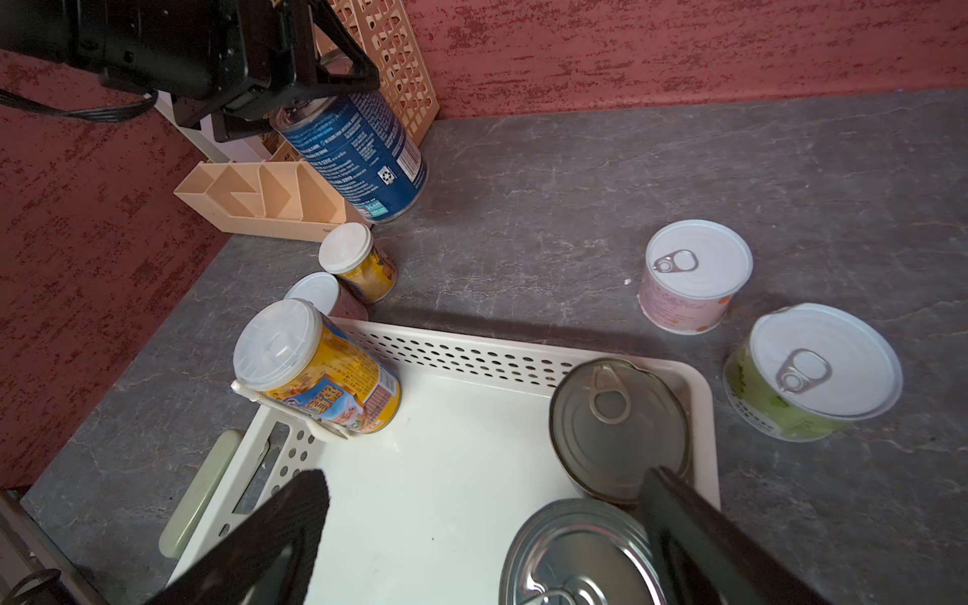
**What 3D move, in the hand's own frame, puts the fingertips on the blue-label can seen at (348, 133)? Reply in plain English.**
Move 10.2 centimeters left, 7.6 centimeters up and 22.2 centimeters forward.

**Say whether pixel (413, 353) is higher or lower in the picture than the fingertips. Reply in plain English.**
In the picture, pixel (413, 353) appears higher than the fingertips.

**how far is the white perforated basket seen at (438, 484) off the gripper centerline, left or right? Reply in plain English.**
Roughly 3.6 centimeters left.

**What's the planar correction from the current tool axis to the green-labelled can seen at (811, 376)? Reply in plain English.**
Go 21.4 centimeters right and 5.3 centimeters down.

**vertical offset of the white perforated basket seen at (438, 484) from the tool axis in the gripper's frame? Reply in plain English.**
Go 18.5 centimeters down.

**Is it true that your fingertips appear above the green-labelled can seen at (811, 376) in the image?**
No.

